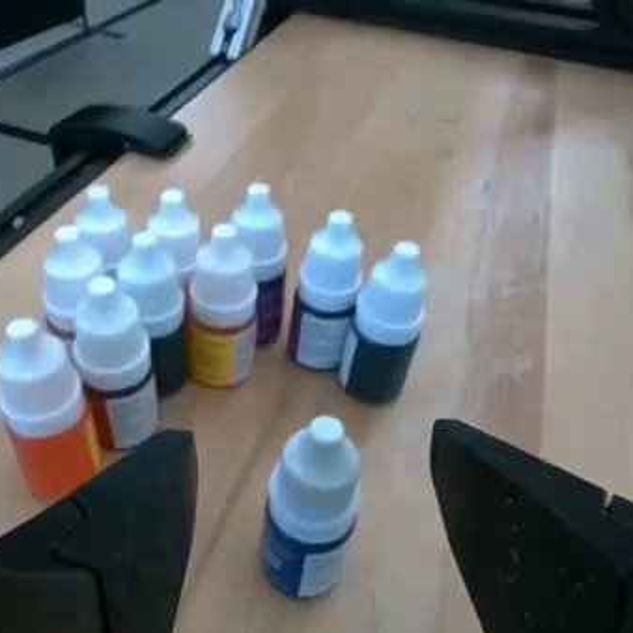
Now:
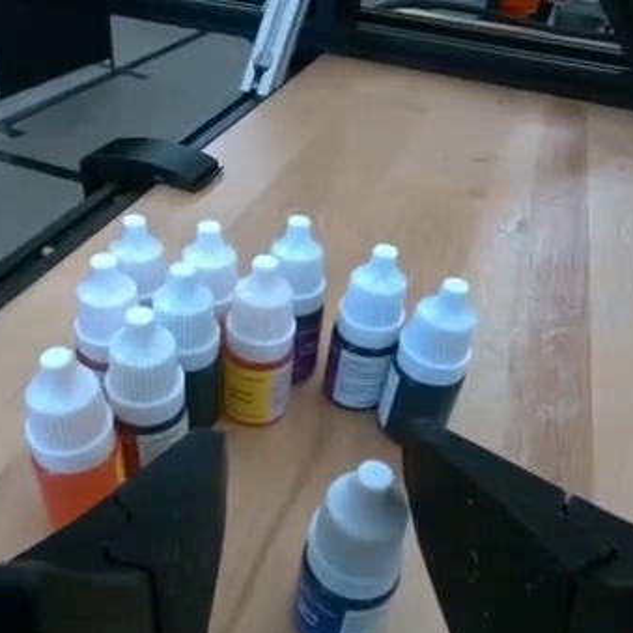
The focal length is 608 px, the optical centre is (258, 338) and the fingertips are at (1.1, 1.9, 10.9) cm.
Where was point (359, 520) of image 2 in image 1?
[313, 469]
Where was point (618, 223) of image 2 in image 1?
[580, 182]
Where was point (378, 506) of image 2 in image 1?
[330, 457]
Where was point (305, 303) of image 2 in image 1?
[266, 268]
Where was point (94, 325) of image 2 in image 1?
[60, 296]
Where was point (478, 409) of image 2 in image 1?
[436, 367]
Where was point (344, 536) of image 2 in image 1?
[301, 485]
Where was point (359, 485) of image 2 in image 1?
[312, 438]
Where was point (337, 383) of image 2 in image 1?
[300, 345]
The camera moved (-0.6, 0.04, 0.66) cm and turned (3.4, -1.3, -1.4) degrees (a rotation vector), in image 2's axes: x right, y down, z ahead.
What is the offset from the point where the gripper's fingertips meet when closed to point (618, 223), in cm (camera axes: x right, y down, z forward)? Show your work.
Match in image 1: (580, 182)
Lens distortion: small, but the shift is too small to rely on once the turn is undone
Estimated depth ≈ 27.1 cm
Right of the camera ≈ 16.2 cm
Down from the camera ≈ -5.2 cm
From the fingertips = (right, down, depth) - fingertips = (16.2, -5.2, 27.1) - (1.1, 1.9, 10.9) = (15.1, -7.1, 16.2) cm
Is that point where the fingertips would close? no
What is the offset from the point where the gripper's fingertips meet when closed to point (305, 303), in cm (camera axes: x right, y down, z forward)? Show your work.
Match in image 1: (266, 268)
Lens distortion: small
Corrected for the turn = (266, 268) rotated by (-3.4, 1.3, 1.4) degrees = (281, 305)
Parallax in x = 281 - 305 = -24 px
Pixels from centre = 281 - 258 = 23 px
Depth = (focal length × move right - pixels from centre × move ahead) / parallax = (608 × (-0.6) - 23 × 0.66) / (-24) = (-364.8 - 15.18) / (-24) = -379.98 / (-24) = 15.8 cm
Right of the camera = (x - centre x) × depth / focal length = (305 - 258) × 15.8 / 608 = 1.2 cm
Down from the camera = (y - centre y) × depth / focal length = (303 - 338) × 15.8 / 608 = -0.9 cm
From the fingertips = (right, down, depth) - fingertips = (1.2, -0.9, 15.8) - (1.1, 1.9, 10.9) = (0.1, -2.8, 4.9) cm
Is that point where the fingertips would close? no
